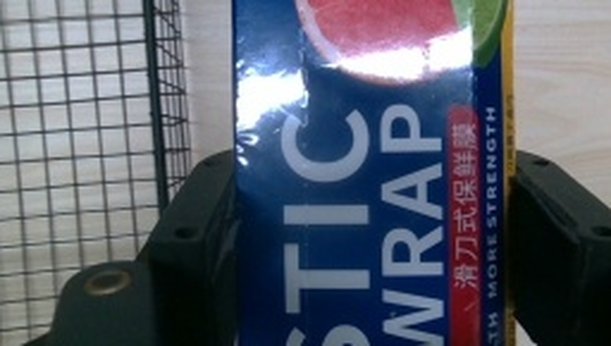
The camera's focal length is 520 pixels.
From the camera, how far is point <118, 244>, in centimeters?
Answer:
25.1
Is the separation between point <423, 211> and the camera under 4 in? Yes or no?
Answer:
yes
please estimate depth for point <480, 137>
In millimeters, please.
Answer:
72
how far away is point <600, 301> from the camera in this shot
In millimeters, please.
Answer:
68
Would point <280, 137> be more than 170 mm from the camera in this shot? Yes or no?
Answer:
no
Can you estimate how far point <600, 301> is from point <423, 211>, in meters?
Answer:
0.026
